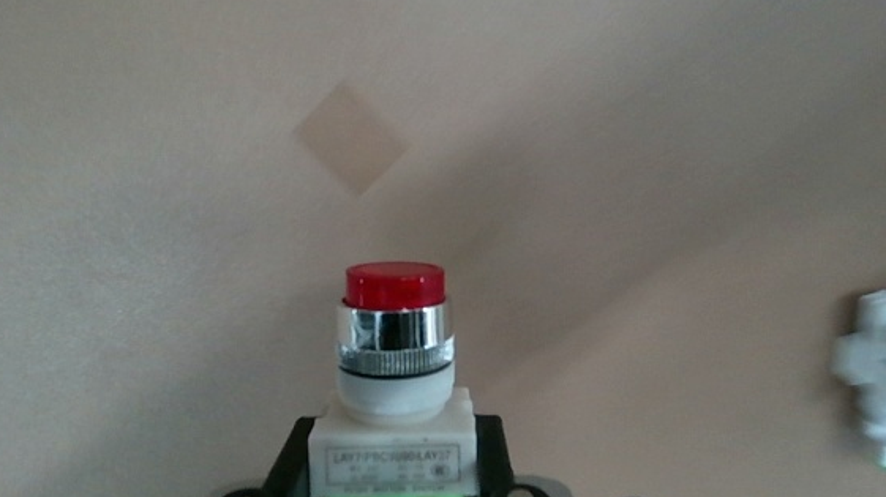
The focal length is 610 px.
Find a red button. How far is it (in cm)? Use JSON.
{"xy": [392, 284], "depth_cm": 14.0}
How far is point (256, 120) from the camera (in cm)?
19.1
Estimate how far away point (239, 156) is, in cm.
19.4
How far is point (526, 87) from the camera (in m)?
0.192
